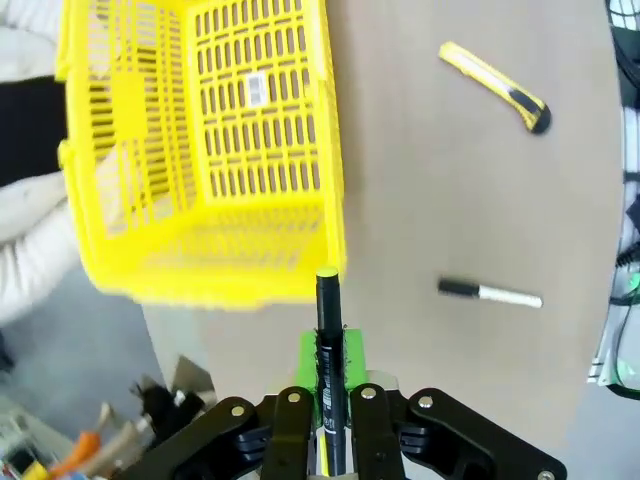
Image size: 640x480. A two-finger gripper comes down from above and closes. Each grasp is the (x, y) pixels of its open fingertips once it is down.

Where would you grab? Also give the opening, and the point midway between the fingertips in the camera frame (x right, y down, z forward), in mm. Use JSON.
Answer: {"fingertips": [[487, 99], [510, 69]], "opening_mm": 47, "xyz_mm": [197, -173, 333]}

